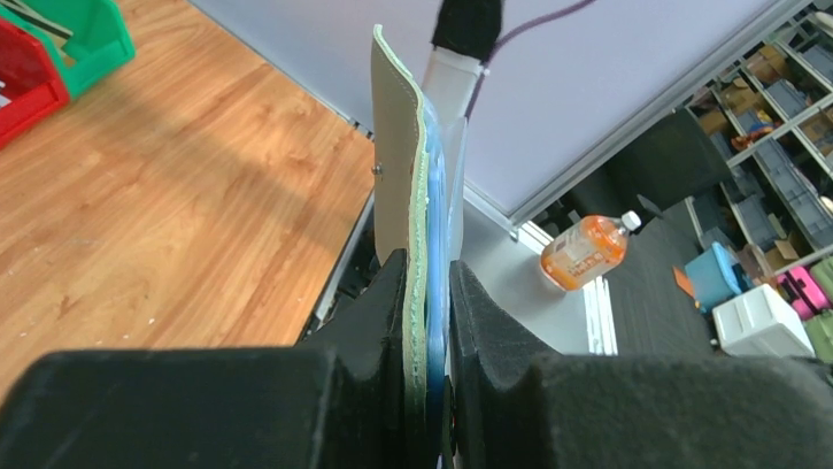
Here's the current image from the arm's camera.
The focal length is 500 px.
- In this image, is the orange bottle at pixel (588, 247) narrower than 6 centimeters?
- no
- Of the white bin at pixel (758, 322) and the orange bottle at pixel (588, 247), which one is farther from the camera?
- the white bin
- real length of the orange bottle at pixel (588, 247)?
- 20.4 centimeters
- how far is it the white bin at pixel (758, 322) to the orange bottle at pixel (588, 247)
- 293.9 centimeters
